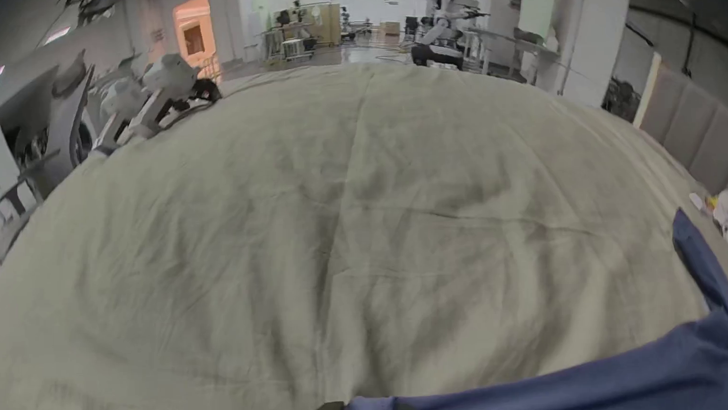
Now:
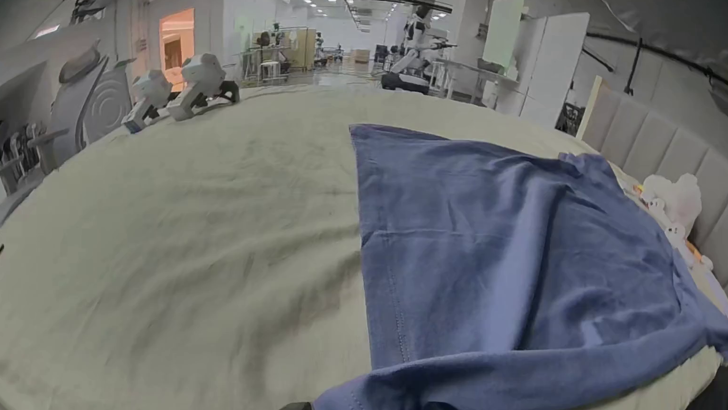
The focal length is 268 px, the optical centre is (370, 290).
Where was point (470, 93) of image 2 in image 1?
[507, 64]
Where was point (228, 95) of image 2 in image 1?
[205, 96]
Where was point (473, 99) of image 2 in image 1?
[511, 71]
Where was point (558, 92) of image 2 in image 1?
[604, 67]
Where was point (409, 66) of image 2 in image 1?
[441, 37]
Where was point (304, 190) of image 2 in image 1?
[180, 368]
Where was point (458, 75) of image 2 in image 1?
[493, 45]
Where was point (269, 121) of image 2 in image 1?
[219, 143]
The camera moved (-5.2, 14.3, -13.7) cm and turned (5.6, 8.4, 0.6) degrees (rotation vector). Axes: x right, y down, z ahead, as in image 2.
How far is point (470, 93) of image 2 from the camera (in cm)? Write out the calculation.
Match in image 1: (507, 64)
Lens distortion: too large to triangulate
Depth by eye ≈ 376.7 cm
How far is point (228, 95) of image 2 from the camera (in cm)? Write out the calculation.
Match in image 1: (205, 96)
Lens distortion: too large to triangulate
Depth by eye ≈ 56.9 cm
